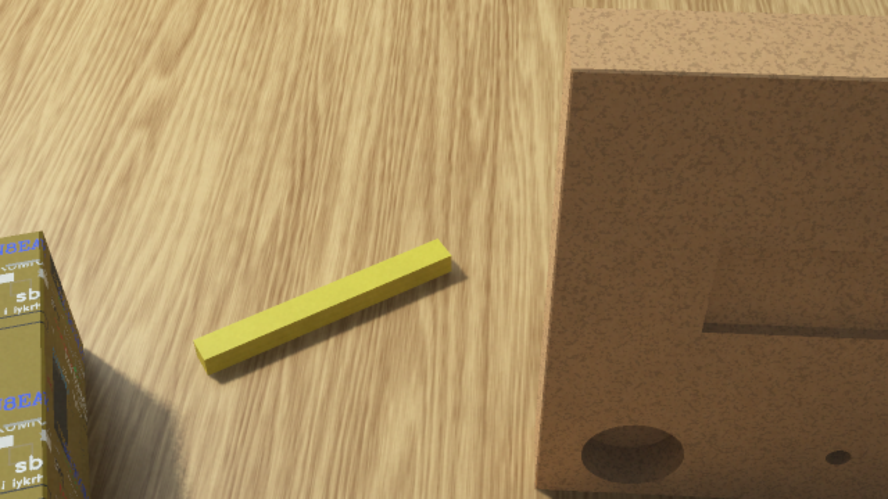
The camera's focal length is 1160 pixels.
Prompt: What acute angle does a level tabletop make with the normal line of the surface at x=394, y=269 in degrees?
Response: Roughly 89 degrees.

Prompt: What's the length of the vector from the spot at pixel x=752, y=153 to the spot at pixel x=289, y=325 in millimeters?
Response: Roughly 171 mm.

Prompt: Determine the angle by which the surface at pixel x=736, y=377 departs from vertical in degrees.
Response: Roughly 0 degrees.

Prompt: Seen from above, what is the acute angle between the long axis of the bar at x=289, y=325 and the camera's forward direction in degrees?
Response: Roughly 60 degrees.

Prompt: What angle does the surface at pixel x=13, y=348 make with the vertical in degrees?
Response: Roughly 90 degrees.

